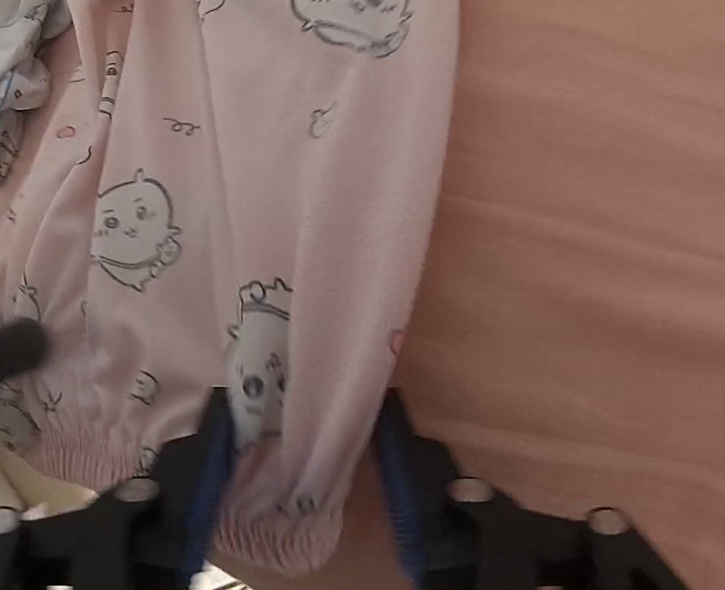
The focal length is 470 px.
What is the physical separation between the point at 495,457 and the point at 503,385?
2.0 centimetres

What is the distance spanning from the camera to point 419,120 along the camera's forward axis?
0.116 m

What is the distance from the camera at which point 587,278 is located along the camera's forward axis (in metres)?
0.118

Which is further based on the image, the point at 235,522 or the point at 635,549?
the point at 235,522

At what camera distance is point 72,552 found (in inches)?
2.42

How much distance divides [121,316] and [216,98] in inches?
3.10

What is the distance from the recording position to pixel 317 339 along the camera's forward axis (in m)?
0.110

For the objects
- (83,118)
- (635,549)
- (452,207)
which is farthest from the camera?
(83,118)

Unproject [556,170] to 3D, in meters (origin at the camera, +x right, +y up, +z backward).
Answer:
(0.055, 0.034, -0.123)

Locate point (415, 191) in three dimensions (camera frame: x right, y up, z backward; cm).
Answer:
(1.3, 2.5, -11.3)

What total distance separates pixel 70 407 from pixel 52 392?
13mm

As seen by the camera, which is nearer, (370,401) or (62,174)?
(370,401)

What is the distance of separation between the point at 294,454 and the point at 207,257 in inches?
2.62

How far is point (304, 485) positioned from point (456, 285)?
0.219 feet

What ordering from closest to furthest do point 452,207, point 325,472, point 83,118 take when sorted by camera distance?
point 325,472
point 452,207
point 83,118

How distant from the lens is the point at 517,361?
0.402 feet

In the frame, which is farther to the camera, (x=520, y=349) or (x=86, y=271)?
(x=86, y=271)

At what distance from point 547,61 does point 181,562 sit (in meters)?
0.154

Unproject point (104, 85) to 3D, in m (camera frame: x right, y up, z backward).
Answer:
(-0.105, 0.087, -0.162)

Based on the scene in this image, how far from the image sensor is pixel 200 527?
0.076 meters

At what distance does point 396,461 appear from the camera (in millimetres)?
94

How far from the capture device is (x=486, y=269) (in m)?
0.129

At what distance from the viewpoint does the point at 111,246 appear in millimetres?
147
